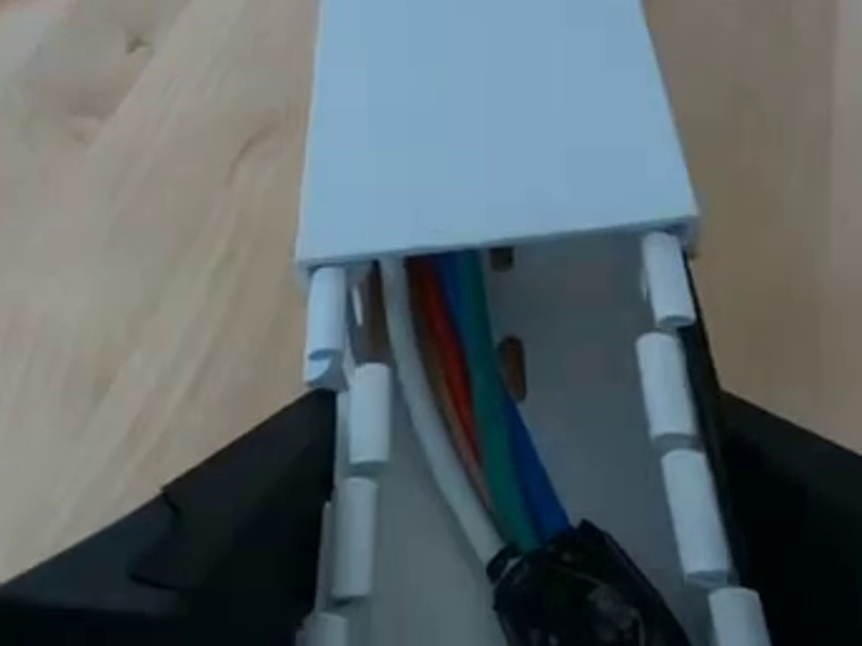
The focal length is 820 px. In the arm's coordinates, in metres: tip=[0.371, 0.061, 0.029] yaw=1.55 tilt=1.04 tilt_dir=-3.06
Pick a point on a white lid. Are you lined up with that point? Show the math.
White lid: at (484, 56)
Where the gripper would land if lowered vertically: (541, 496)
Gap right in the image ≈ -0.002 m
Gap up in the image ≈ 0.054 m
Image right, in the arm's axes = (cos(yaw), sin(yaw)) = (cos(1.55), sin(1.55)) = (0.021, 1.000)
Image up, in the arm's axes = (-sin(yaw), cos(yaw)) = (-1.000, 0.021)
Move = gap right × image right + gap up × image up = -0.002 × (0.021, 1.000) + 0.054 × (-1.000, 0.021) = (-0.054, -0.001) m
Goal = tip + move = (0.371, 0.061) + (-0.054, -0.001) = (0.317, 0.060) m
Length of the move = √((-0.054)² + (-0.001)²) = 0.054 m
Lined up (within 0.02 m)? 0.054 ≥ 0.02, so no
